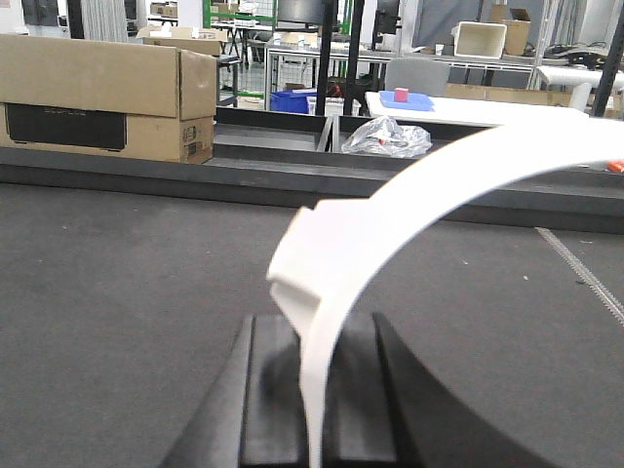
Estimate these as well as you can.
Tell me how far into the scene the pipe at (439, 180) sits, measured from the camera.
A: 409 millimetres
B: 194 millimetres
C: 864 millimetres
D: 92 millimetres
=> D: 92 millimetres
Given the point at (454, 271) and the point at (433, 229), return the one farther from the camera.
A: the point at (433, 229)
B: the point at (454, 271)
=> A: the point at (433, 229)
Which is nearest the camera out of the point at (246, 344) and the point at (128, 428)?
A: the point at (246, 344)
B: the point at (128, 428)
=> A: the point at (246, 344)
Along the viewing direction, how far away is the point at (181, 413)?
A: 499 millimetres
B: 894 millimetres
=> A: 499 millimetres
Estimate the depth separation of the point at (38, 85) relative to the point at (201, 398).
A: 438 millimetres
B: 629 millimetres
=> A: 438 millimetres
Please determine how far apart the pipe at (439, 180) and the point at (246, 344) are.
A: 35 millimetres
B: 49 millimetres
=> B: 49 millimetres
